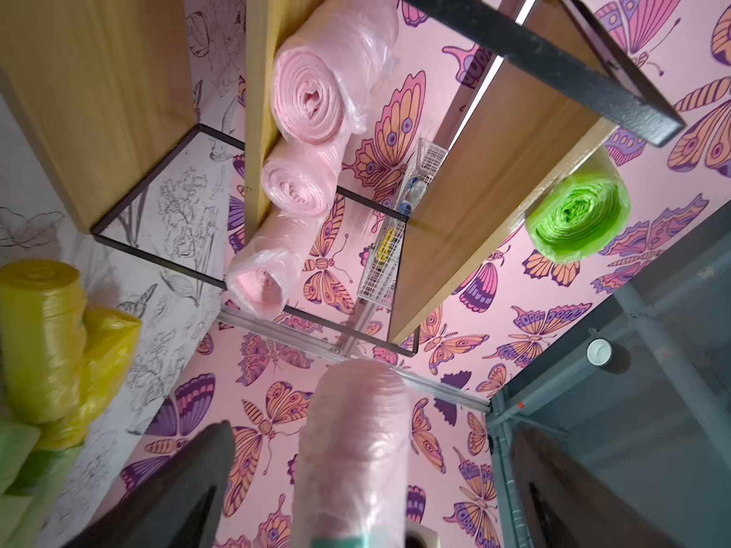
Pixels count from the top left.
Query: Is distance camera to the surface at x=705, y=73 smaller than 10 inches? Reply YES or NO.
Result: NO.
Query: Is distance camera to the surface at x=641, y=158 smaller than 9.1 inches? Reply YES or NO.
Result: NO.
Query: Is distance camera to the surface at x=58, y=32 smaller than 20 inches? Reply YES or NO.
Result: YES.
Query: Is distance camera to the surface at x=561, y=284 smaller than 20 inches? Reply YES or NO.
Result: NO.
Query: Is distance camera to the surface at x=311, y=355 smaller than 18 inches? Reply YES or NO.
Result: NO.
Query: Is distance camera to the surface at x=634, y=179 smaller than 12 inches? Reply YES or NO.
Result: NO.
